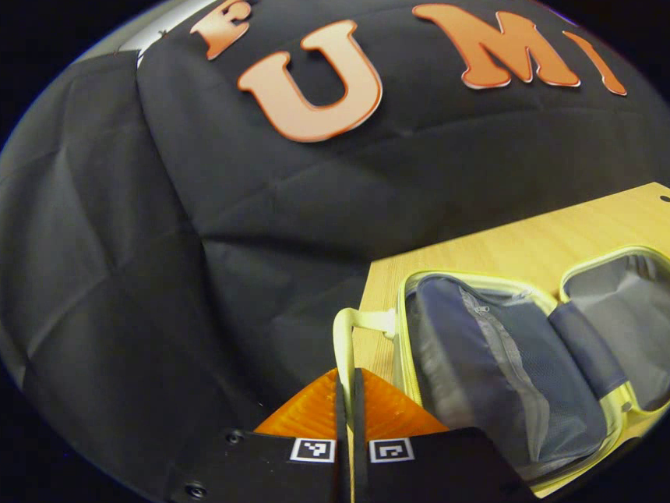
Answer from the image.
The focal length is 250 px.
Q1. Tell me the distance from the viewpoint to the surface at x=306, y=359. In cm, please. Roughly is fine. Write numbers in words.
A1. Seventy-eight centimetres.

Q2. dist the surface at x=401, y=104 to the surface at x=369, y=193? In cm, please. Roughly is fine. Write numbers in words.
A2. Twenty-six centimetres.

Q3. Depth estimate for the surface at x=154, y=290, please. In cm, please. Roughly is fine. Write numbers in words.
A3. Fifty-two centimetres.

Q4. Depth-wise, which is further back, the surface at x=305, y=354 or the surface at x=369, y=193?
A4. The surface at x=305, y=354.

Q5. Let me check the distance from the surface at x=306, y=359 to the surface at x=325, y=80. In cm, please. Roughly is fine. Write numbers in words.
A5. Ninety-three centimetres.

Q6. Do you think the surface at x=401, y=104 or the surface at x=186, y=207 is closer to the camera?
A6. The surface at x=401, y=104.

